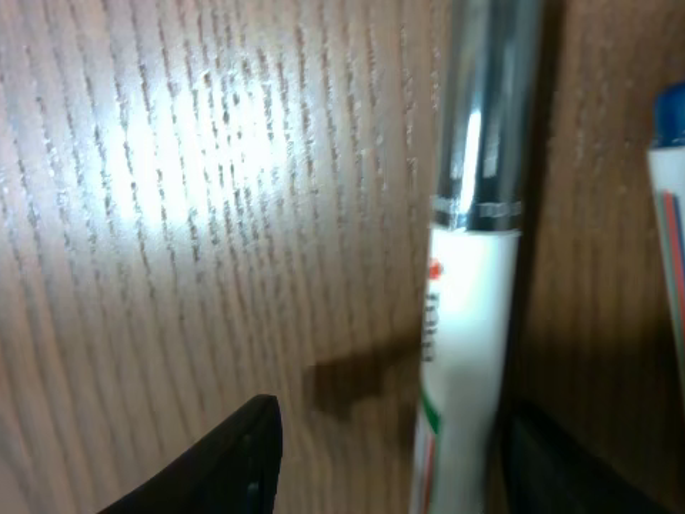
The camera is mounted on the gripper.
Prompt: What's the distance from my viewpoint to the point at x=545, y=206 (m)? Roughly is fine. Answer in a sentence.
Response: From where the picture was taken, the point at x=545, y=206 is about 0.08 metres away.

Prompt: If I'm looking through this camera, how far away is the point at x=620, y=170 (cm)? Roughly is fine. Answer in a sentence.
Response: The camera sees the point at x=620, y=170 at a depth of 8 centimetres.

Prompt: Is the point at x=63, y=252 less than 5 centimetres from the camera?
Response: no

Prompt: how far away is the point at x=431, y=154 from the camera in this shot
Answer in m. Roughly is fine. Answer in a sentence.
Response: Seen from the camera, the point at x=431, y=154 lies at a depth of 0.09 metres.

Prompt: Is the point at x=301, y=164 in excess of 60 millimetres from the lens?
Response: yes

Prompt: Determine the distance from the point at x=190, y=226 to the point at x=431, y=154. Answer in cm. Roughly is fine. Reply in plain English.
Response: Straight-line distance, the point at x=190, y=226 to the point at x=431, y=154: 5 centimetres.

